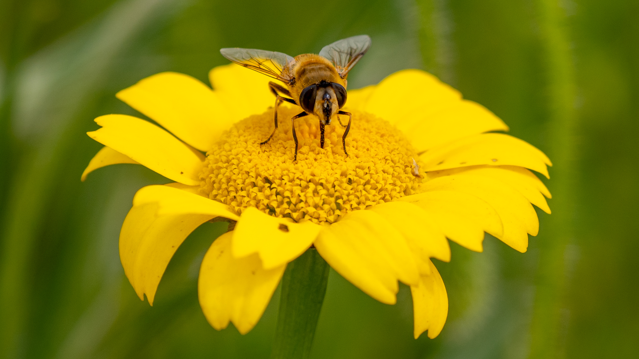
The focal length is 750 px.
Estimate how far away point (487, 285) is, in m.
0.091
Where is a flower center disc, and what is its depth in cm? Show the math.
Pixel: (311, 169)
Edges: (204, 169), (413, 165)
Span in pixels = sqrt((413 - 204)^2 + (169 - 165)^2) = 209 px
Actual span ≈ 1.9 cm
Depth = focal length * actual span / span in pixels = 750 * 1.9 / 209 = 6.8 cm
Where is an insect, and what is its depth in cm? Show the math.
Pixel: (308, 80)
Edges: (220, 52), (345, 86)
Span in pixels = sqrt((345 - 220)^2 + (86 - 52)^2) = 130 px
Actual span ≈ 1.3 cm
Depth = focal length * actual span / span in pixels = 750 * 1.3 / 130 = 7.5 cm
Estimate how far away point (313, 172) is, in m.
0.066
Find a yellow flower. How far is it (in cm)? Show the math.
Pixel: (319, 192)
Edges: (82, 176), (549, 195)
Span in pixels = sqrt((549 - 82)^2 + (195 - 176)^2) = 467 px
Actual span ≈ 4.1 cm
Depth = focal length * actual span / span in pixels = 750 * 4.1 / 467 = 6.6 cm
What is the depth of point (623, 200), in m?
0.106
